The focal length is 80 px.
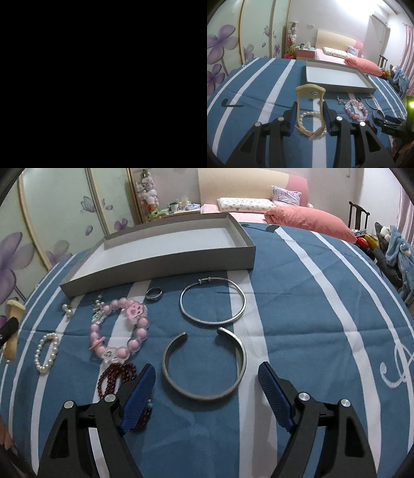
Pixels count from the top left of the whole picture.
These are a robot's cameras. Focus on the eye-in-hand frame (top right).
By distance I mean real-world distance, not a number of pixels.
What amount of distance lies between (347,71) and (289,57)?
5.566 feet

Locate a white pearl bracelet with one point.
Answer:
(310, 114)

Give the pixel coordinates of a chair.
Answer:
(382, 61)

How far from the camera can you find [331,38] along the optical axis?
185.3 centimetres

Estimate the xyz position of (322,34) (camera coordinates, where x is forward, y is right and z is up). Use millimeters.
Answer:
(1803, 309, 1326)

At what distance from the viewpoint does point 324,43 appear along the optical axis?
193.7 cm

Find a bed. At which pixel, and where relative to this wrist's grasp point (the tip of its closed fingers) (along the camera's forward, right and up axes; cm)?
(336,55), offset (158.3, 60.7, 70.2)

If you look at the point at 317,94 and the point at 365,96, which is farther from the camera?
the point at 365,96

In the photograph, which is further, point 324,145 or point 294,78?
point 294,78

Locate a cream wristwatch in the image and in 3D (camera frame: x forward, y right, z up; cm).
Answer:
(310, 90), at (12.1, 0.0, -1.0)

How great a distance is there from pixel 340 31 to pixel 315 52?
1020mm

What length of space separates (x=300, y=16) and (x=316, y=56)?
1289mm

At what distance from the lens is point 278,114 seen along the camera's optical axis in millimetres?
171

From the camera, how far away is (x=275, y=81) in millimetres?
267

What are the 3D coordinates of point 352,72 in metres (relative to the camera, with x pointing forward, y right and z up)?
(0.428, 0.255, 0.071)

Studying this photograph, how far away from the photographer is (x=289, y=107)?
193mm

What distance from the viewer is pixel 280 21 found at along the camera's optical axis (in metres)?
1.261

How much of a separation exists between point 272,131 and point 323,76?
30.8cm

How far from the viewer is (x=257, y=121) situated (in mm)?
140

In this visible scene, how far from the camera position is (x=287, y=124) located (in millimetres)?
68

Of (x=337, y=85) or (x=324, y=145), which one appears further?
(x=337, y=85)
